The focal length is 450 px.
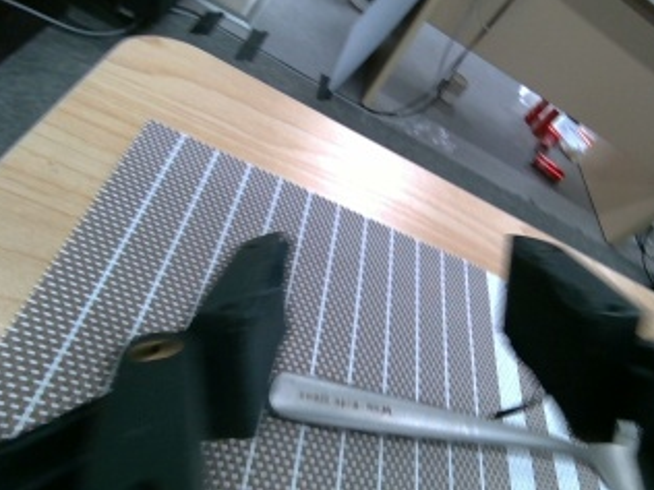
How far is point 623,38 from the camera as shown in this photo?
1.173 m

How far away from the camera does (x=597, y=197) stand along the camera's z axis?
6.243 ft

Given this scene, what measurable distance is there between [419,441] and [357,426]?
23 millimetres

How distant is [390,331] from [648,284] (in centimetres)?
200.1

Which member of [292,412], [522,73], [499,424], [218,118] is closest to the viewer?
[292,412]

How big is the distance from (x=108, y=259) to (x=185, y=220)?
2.7 cm

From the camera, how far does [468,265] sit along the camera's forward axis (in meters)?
0.199

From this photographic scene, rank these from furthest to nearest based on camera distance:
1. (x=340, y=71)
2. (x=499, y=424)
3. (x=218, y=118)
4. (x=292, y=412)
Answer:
(x=340, y=71) → (x=218, y=118) → (x=499, y=424) → (x=292, y=412)

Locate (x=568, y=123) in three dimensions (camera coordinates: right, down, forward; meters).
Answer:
(1.144, -0.580, 2.046)

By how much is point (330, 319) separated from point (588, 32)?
4.569ft

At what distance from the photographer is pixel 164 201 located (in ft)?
0.485

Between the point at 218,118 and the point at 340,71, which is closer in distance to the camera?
the point at 218,118

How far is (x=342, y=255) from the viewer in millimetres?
169

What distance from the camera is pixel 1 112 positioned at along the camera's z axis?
883 mm

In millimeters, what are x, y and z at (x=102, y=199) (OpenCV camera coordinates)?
(-67, -14, 139)

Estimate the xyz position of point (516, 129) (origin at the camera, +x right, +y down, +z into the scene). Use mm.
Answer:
(849, -519, 1953)

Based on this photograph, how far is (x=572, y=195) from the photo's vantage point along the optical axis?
183.6 centimetres

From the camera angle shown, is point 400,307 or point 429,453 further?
point 400,307

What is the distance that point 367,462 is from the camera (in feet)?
0.423

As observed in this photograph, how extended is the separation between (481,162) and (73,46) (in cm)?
128.5

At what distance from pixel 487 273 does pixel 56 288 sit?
0.165 m

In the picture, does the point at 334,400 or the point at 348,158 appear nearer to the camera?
the point at 334,400

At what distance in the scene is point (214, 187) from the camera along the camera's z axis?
0.160 m
